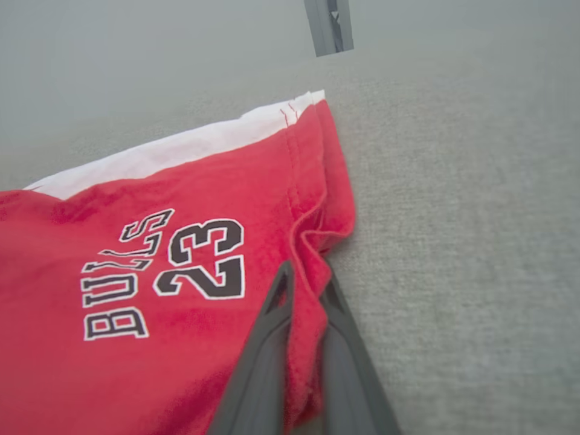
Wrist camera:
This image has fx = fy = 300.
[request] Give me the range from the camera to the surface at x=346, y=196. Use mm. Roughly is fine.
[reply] 114 millimeters
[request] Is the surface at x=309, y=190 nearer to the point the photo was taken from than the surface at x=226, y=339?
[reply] nope
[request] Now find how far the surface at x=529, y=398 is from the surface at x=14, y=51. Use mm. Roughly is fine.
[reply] 915 millimeters
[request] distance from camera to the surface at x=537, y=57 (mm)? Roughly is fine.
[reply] 160 millimeters
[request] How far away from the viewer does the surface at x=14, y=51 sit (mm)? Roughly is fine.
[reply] 624 millimeters
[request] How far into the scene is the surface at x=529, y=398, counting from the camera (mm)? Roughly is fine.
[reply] 61 millimeters
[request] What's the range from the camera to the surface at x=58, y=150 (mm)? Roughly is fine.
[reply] 267 millimeters
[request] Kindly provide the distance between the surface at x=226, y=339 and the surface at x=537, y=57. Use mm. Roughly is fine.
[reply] 211 millimeters
